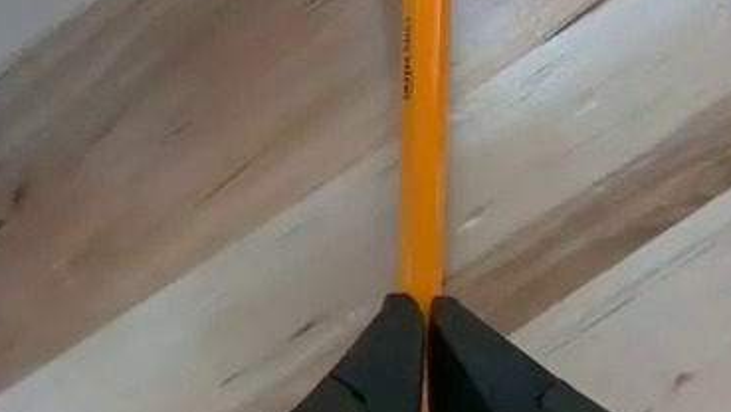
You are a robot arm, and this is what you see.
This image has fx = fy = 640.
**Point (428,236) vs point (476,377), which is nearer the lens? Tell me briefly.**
Point (476,377), it seems.

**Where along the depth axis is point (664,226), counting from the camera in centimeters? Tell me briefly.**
Roughly 12.4 centimetres.

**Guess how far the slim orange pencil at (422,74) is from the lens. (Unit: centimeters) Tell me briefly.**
Somewhere near 10.6 centimetres.

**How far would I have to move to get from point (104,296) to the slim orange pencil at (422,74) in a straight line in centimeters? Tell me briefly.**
Looks like 6.7 centimetres.

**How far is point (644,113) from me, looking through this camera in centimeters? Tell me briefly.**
Close to 11.9 centimetres.

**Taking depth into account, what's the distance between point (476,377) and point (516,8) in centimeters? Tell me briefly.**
About 6.8 centimetres.

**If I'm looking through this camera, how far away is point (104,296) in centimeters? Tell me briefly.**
About 11.3 centimetres from the camera.

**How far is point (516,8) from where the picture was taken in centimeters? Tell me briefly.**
Somewhere near 11.2 centimetres.

